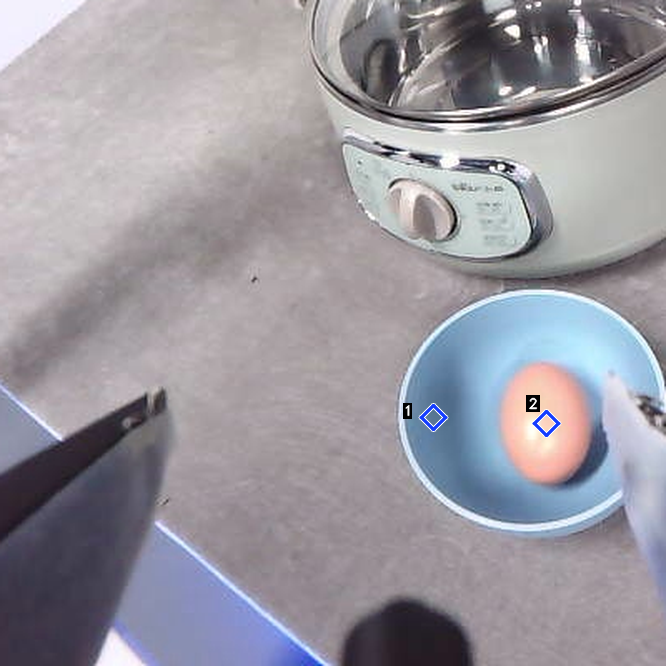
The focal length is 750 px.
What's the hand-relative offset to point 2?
0.07 m right, 0.12 m down and 0.18 m forward to get there.
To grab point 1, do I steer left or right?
It's right for point 1.
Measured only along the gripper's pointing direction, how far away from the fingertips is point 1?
0.20 m more.
